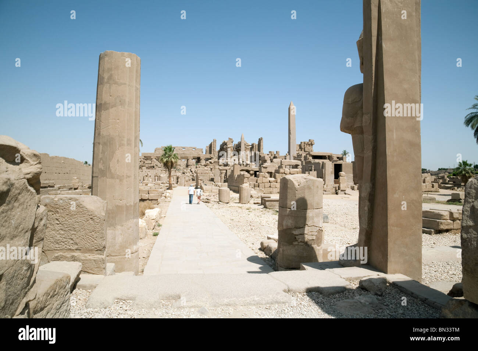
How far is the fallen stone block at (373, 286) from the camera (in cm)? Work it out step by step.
Edge pixels: (358, 285), (387, 285)
Physical size ≈ 36.3 cm
Size in the image = 387 - 358 = 29 px
Focal length ≈ 280 px
Depth = focal length · physical size / size in the image = 280 · 36.3 / 29 = 350.5 cm
